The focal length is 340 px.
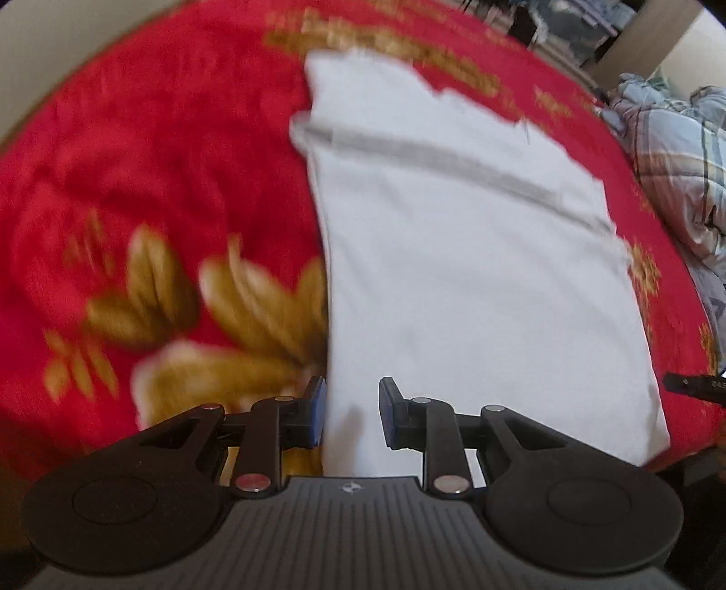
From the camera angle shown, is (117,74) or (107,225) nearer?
(107,225)

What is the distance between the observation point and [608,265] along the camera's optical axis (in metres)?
0.35

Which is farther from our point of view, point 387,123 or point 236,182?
point 387,123

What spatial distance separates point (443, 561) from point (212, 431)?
0.211ft

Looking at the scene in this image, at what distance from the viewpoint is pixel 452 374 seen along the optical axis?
0.22 m

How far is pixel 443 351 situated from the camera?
0.22 m

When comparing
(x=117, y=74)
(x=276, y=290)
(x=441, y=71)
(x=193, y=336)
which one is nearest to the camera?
(x=193, y=336)

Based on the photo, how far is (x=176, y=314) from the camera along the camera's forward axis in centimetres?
17.9

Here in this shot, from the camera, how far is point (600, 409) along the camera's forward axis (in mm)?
255

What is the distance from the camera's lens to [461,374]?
21.8 centimetres

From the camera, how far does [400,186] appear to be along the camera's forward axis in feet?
0.88

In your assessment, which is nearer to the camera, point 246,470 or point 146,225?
point 246,470

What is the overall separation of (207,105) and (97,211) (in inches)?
5.75

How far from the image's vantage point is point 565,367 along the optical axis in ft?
0.84

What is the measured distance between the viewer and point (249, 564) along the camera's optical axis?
3.8 centimetres

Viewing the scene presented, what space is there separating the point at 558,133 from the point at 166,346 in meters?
0.79

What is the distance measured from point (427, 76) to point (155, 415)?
55.9 centimetres

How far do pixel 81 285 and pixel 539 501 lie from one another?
238 millimetres

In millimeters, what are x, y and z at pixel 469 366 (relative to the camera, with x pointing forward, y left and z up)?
(223, -80, -44)

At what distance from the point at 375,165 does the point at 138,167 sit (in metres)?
0.19

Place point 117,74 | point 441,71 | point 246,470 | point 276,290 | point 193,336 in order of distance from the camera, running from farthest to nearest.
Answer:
point 441,71 > point 117,74 > point 276,290 > point 193,336 > point 246,470

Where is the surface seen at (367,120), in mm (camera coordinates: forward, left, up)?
(278, -12, 168)

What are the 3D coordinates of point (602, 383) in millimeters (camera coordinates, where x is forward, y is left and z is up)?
(269, -254, -82)
